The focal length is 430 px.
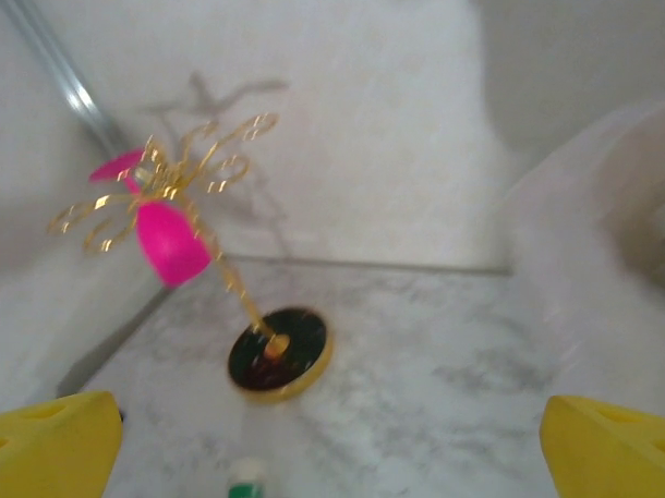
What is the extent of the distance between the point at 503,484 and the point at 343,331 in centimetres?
27.5

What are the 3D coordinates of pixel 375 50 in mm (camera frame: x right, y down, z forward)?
(47, -215, 464)

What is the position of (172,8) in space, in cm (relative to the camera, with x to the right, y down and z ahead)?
(-20.4, -30.7, 54.1)

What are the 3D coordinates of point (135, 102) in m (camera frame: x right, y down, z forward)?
(-0.322, -0.239, 0.696)

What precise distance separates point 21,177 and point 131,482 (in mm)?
499

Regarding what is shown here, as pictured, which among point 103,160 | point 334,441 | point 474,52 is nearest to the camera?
point 474,52

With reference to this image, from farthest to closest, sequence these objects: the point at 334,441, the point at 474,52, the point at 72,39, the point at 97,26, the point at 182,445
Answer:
1. the point at 72,39
2. the point at 97,26
3. the point at 182,445
4. the point at 334,441
5. the point at 474,52

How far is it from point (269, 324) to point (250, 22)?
1.321 feet

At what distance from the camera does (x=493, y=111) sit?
1.490 ft

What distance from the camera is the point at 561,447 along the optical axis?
0.285 feet

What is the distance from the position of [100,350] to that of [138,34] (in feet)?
1.84

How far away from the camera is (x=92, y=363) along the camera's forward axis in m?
0.79

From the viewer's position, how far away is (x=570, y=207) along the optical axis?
16.5 centimetres

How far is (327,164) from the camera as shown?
0.60m

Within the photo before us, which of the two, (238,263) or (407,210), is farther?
(238,263)

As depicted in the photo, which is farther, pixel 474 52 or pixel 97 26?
pixel 97 26

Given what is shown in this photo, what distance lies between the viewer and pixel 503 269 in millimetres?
589

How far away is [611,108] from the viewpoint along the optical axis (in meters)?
0.41

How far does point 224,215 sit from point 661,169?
678 millimetres

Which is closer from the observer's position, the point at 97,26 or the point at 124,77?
the point at 97,26

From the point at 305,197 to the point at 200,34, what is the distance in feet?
0.87

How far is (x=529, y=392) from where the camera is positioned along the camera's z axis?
1.453 feet

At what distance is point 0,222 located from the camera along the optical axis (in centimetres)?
65.5
